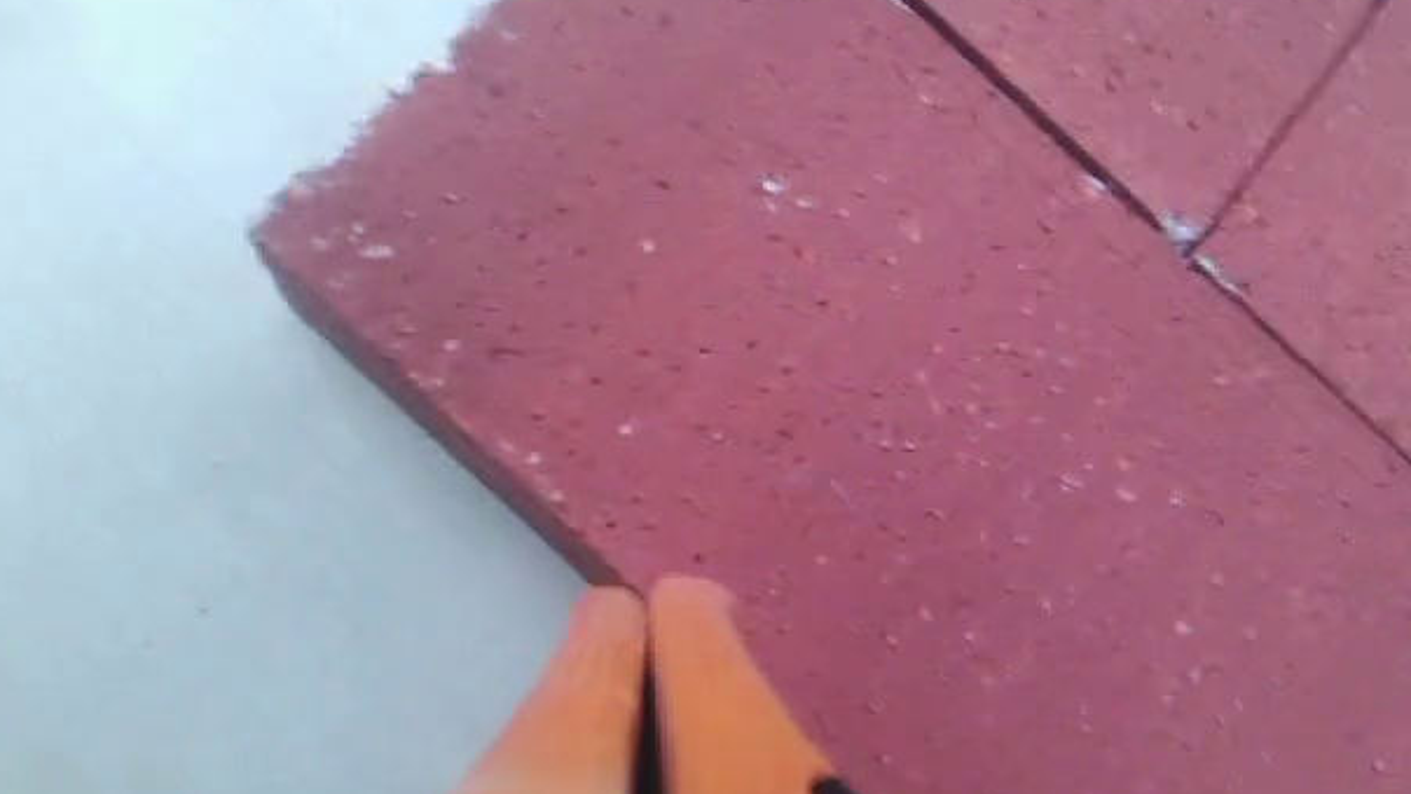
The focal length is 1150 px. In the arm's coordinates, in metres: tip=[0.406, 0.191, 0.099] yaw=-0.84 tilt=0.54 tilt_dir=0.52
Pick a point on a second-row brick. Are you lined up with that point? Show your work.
Second-row brick: at (899, 392)
Where the gripper would land: (594, 632)
Gap right in the picture ≈ 0.054 m
Gap up in the picture ≈ 0.042 m
Picture right, in the arm's axes = (cos(yaw), sin(yaw)) = (cos(-0.84), sin(-0.84)) = (0.667, -0.745)
Picture up, in the arm's axes = (-sin(yaw), cos(yaw)) = (0.745, 0.667)
Move = gap right * picture right + gap up * picture up = 0.054 * (0.667, -0.745) + 0.042 * (0.745, 0.667) = (0.067, -0.012) m
Goal = tip + move = (0.406, 0.191) + (0.067, -0.012) = (0.473, 0.179) m
Distance to move = sqrt(0.067^2 + (-0.012)^2) = 0.068 m
Lined up (within 0.02 m)? 0.068 >= 0.02, so no
